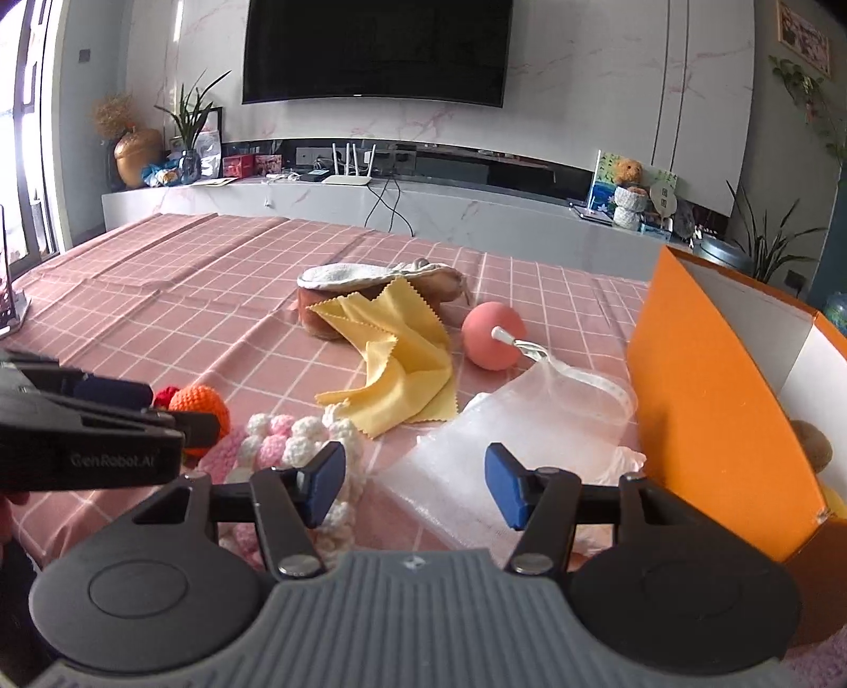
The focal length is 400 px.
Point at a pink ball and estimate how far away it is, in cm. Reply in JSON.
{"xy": [493, 342], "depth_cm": 28.2}
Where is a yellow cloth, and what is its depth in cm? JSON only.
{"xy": [403, 365], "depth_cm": 28.3}
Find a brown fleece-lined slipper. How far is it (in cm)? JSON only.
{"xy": [371, 289], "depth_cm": 32.0}
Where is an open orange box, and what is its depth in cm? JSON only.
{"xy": [710, 397], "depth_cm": 15.7}
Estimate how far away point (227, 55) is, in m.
1.387
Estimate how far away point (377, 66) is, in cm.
128.9
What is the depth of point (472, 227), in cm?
144.3
